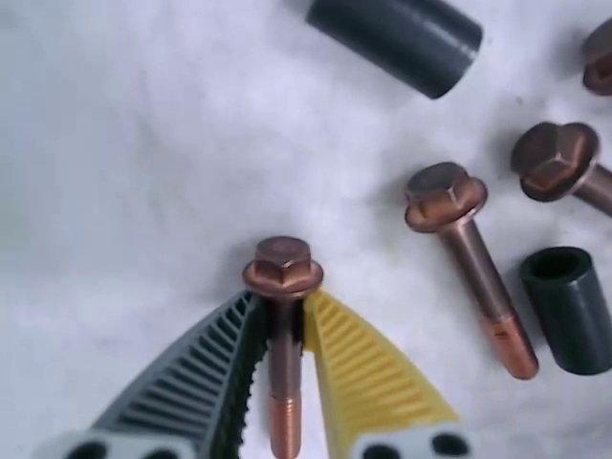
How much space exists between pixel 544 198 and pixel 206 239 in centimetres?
8.0

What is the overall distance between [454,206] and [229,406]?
0.063 m

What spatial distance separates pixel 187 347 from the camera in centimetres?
9.8

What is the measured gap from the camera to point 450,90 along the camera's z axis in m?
0.098

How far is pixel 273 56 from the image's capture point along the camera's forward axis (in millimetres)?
94

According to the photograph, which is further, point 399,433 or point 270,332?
point 270,332

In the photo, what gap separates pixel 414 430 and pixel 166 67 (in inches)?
3.46

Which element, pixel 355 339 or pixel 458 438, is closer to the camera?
pixel 458 438

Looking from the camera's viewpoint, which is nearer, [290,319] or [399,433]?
[399,433]

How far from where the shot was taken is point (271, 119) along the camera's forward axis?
0.324 feet

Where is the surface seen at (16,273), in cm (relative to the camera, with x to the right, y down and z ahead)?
(-7.2, 1.2, 11.1)

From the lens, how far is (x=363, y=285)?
0.380 ft

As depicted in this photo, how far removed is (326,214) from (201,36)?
49 mm

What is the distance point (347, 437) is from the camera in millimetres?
82

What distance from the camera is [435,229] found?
0.322 ft

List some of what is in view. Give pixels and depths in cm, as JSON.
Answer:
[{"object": "copper bolt", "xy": [282, 273], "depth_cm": 10.3}]

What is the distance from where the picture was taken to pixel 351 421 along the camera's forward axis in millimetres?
86

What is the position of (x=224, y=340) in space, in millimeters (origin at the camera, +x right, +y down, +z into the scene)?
(-17, 27, 101)
